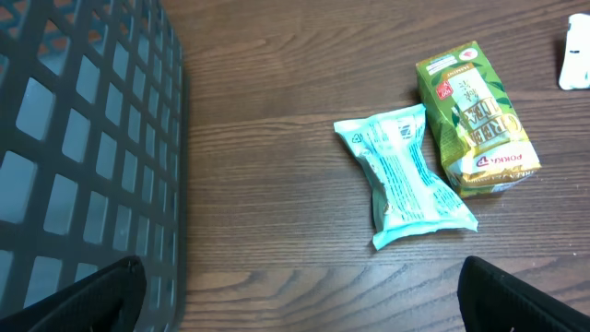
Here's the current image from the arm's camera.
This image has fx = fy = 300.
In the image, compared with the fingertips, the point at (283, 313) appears lower.
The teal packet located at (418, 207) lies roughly 17.3 cm from the fingertips.
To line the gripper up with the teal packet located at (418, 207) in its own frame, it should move 9.8 cm right and 6.2 cm down.
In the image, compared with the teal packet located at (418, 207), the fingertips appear lower.
